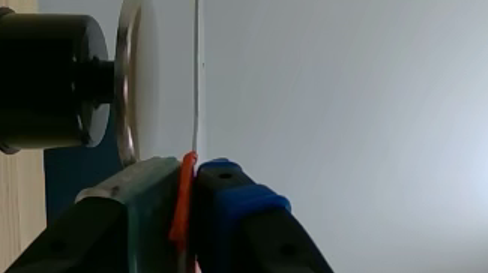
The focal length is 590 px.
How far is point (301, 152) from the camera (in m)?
1.790
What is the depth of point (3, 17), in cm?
15.5
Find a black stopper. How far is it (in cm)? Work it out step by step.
Position in the image: (45, 72)
Edges: (45, 14), (45, 147)
Size in the image = 147 - 14 = 133 px
Real size ≈ 3.5 cm
Distance = focal length · real size / size in the image = 590 · 3.5 / 133 = 15.5 cm
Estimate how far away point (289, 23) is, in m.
1.298
